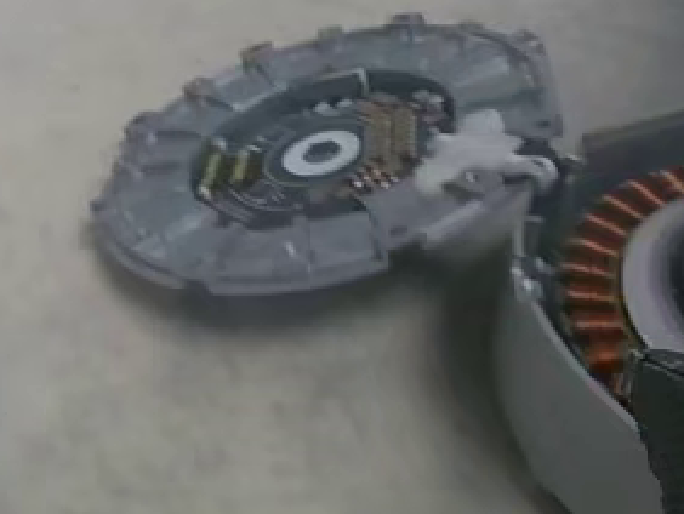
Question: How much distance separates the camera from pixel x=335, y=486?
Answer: 5.8 inches

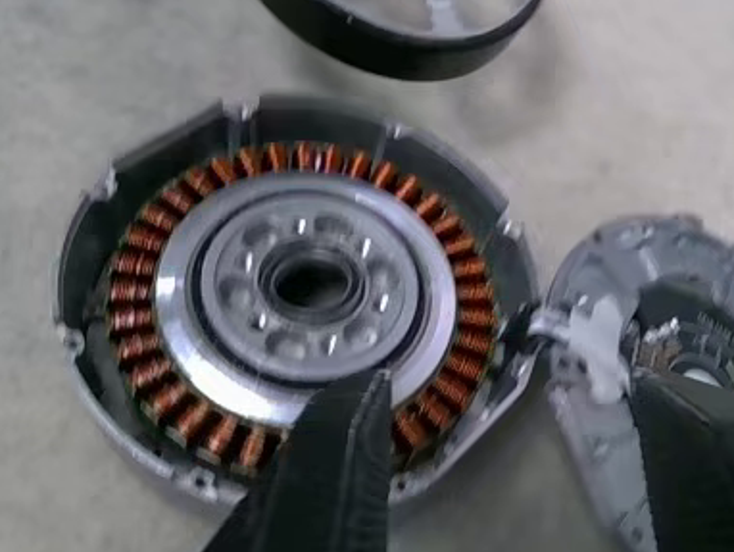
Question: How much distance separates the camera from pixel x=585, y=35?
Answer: 9.6 inches

